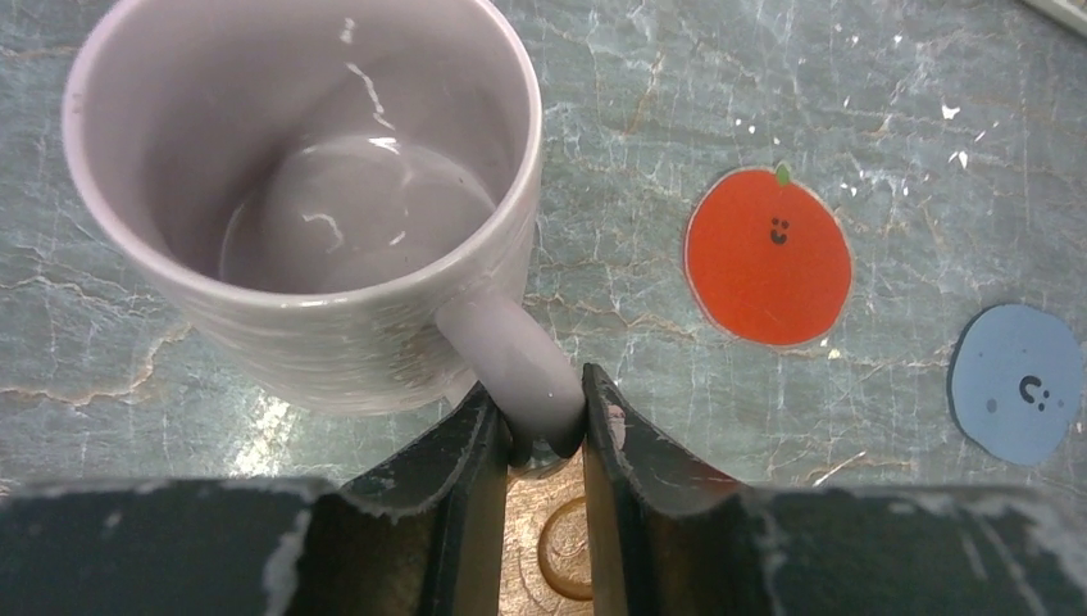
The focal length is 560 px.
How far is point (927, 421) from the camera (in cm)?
27.0
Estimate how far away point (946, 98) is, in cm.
28.1
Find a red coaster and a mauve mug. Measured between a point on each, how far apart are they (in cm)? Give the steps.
Red coaster: at (768, 250), depth: about 25.0 cm
Mauve mug: at (304, 135), depth: about 16.7 cm
Gap across the image: about 17.5 cm
Depth gap = 25.0 - 16.7 = 8.3 cm
Distance = sqrt(gap across the image^2 + depth gap^2) = sqrt(17.5^2 + 8.3^2) = 19.4 cm
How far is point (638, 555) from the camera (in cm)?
5.5
